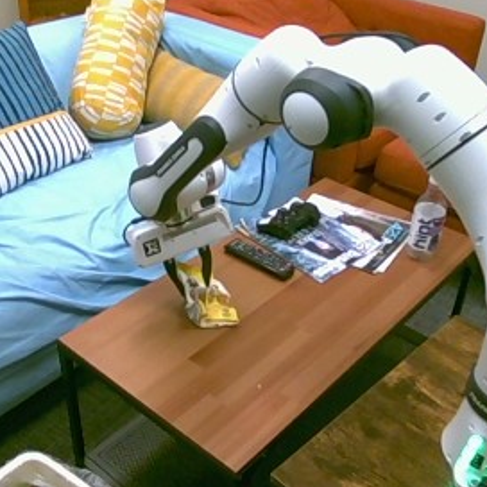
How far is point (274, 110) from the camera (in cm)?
98.0
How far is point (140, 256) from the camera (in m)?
1.33
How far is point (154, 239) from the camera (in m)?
1.33
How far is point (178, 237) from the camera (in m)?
1.34
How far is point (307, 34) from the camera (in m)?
0.92
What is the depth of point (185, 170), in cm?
108.2
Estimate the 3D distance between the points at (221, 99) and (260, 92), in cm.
7.3
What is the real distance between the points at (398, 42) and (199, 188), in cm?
41.1
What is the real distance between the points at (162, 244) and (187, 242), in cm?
4.9
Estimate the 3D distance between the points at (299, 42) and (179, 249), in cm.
53.1
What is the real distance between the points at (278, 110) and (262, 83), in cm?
4.5
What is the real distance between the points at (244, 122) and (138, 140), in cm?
28.5
